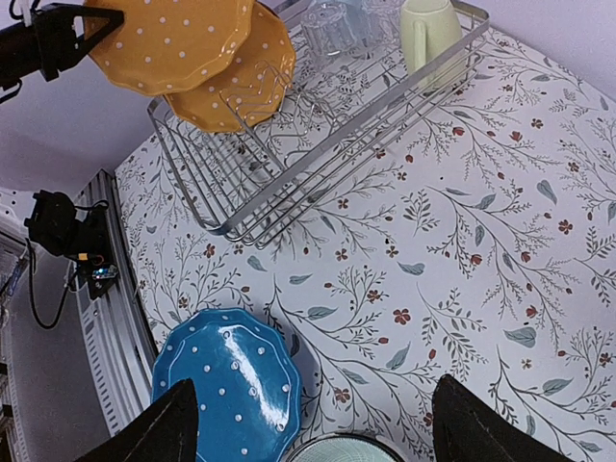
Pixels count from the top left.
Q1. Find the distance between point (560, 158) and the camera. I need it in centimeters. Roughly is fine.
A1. roughly 30 centimeters

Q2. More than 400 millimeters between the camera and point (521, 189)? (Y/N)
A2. N

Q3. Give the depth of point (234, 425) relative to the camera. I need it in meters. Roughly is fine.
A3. roughly 0.30 meters

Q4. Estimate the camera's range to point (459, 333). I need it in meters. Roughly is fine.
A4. roughly 0.27 meters

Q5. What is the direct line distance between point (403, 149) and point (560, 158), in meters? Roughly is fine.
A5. roughly 0.20 meters

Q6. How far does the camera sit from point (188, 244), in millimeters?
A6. roughly 437 millimeters

